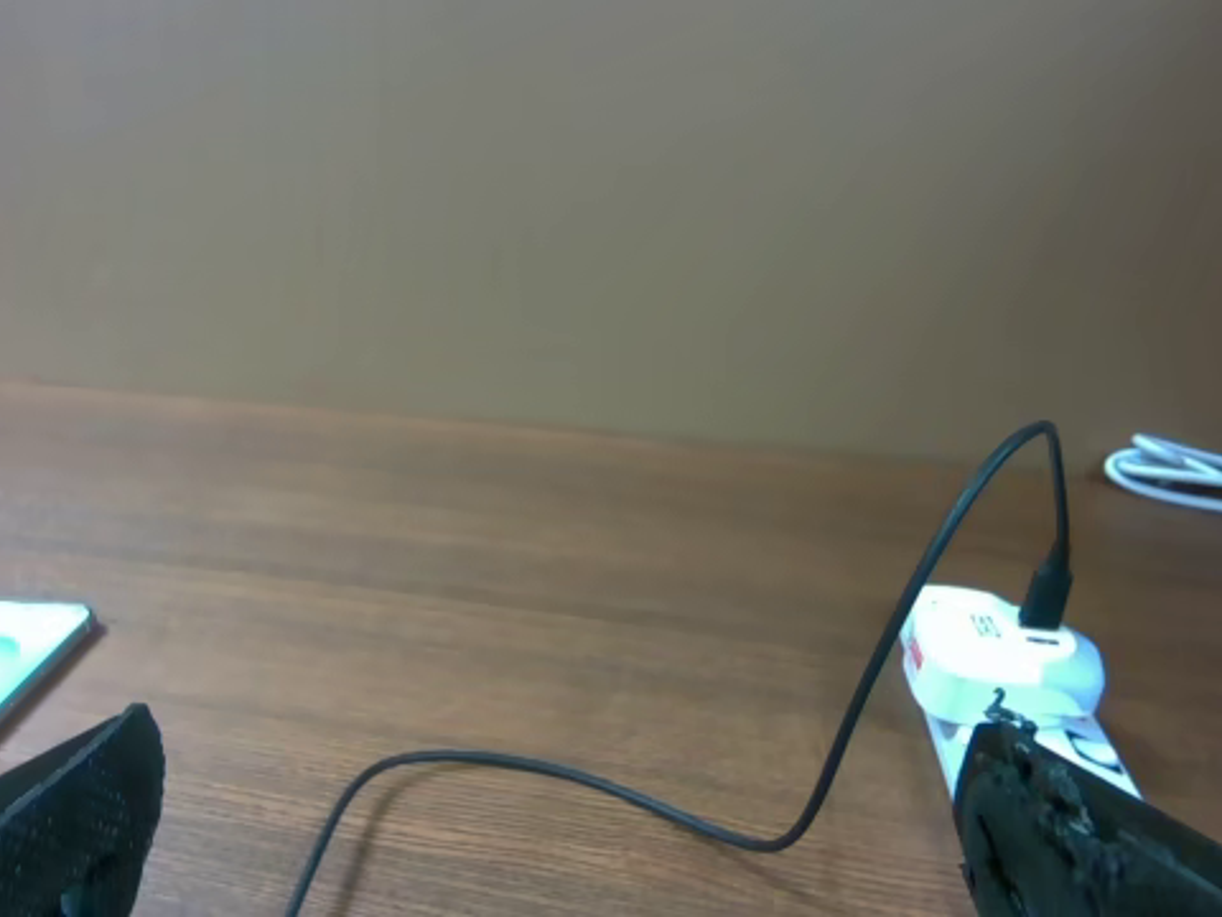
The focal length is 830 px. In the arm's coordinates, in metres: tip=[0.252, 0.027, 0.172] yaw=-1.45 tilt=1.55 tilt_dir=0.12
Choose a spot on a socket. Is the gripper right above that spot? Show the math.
Socket: pixel (1006, 655)
Going straight down, the gripper lands: below the image
Offset right in the image ≈ 0.180 m
Offset up in the image ≈ 0.189 m
Image right, in the arm's axes = (cos(yaw), sin(yaw)) = (cos(-1.45), sin(-1.45)) = (0.121, -0.993)
Image up, in the arm's axes = (-sin(yaw), cos(yaw)) = (0.993, 0.121)
Move = offset right * image right + offset up * image up = 0.180 * (0.121, -0.993) + 0.189 * (0.993, 0.121) = (0.209, -0.156) m
New position = tip + move = (0.252, 0.027) + (0.209, -0.156) = (0.461, -0.129) m
Length of the move = sqrt(0.209^2 + (-0.156)^2) = 0.261 m
Lined up (within 0.02 m)? 0.261 >= 0.02, so no
